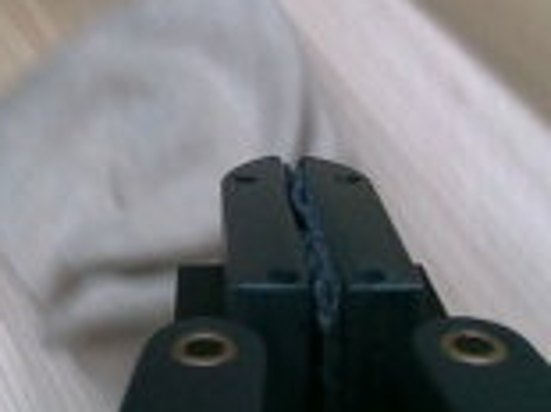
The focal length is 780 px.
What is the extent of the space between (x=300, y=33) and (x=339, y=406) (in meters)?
0.147

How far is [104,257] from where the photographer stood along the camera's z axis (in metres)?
0.180

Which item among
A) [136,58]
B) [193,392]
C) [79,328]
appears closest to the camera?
[193,392]

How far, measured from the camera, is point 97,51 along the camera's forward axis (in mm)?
202

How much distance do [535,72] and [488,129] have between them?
0.065 feet

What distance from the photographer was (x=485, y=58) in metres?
0.194

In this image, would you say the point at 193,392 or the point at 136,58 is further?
the point at 136,58

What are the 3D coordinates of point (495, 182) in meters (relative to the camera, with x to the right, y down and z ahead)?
(0.050, -0.006, 0.181)

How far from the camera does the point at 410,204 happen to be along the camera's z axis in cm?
18.1

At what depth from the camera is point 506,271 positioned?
174 mm

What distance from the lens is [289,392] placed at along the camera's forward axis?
6.6cm

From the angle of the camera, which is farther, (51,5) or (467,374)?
(51,5)

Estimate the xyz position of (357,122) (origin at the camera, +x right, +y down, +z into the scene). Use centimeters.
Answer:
(2.0, -2.1, 19.0)

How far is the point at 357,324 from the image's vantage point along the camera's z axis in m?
0.064

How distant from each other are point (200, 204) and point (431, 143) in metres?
0.057

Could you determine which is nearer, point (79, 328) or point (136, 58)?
point (79, 328)

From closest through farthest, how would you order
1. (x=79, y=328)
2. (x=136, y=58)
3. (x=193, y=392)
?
(x=193, y=392) < (x=79, y=328) < (x=136, y=58)

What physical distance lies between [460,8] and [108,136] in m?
0.096

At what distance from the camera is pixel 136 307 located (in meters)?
0.174

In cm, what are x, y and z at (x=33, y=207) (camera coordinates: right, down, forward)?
(-5.9, 0.0, 18.5)

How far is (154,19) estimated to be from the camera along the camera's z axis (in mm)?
204
